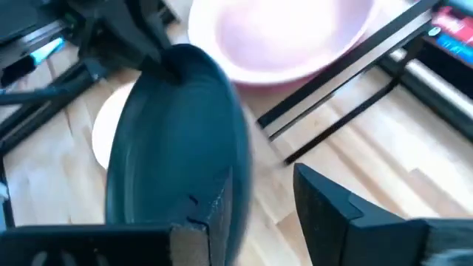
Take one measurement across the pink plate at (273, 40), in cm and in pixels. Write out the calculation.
Physical size ≈ 16.9 cm
Edge pixels: (191, 42), (355, 42)
Apparent size = 355 - 191 = 164 px
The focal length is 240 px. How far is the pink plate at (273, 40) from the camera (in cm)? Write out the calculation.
Distance = focal length × physical size / apparent size = 240 × 16.9 / 164 = 24.7 cm
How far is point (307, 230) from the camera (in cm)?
8.8
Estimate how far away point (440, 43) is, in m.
0.805
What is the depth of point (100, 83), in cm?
54.2
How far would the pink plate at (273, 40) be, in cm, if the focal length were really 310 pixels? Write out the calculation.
Distance = focal length × physical size / apparent size = 310 × 16.9 / 164 = 31.9 cm
